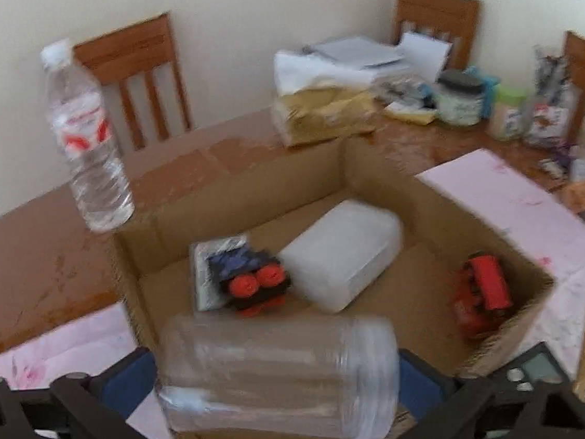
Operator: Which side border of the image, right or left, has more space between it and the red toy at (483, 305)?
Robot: left
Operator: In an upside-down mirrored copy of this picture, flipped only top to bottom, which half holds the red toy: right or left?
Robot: right
